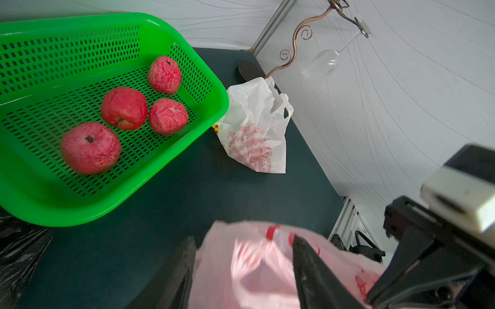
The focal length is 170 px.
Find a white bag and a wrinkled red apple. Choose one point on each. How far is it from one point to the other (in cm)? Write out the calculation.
White bag: at (251, 127), depth ≈ 44.7 cm
Wrinkled red apple: at (90, 145), depth ≈ 24.8 cm
Gap across the image ≈ 24.4 cm
Depth gap = 44.7 − 24.8 = 19.9 cm
Total distance = √(gap across the image² + depth gap²) = √(24.4² + 19.9²) = 31.5 cm
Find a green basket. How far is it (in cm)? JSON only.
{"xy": [66, 59], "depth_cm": 29.5}
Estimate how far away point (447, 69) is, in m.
0.462
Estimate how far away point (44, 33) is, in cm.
24.8
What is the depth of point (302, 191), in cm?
58.0
